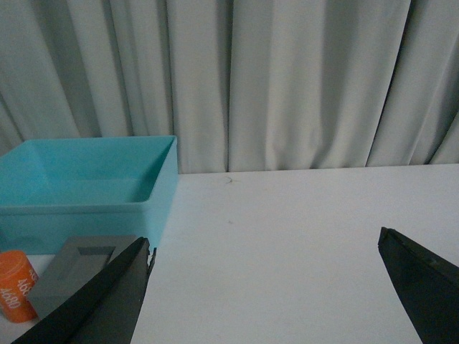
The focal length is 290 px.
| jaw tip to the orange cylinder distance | 35.5 centimeters |
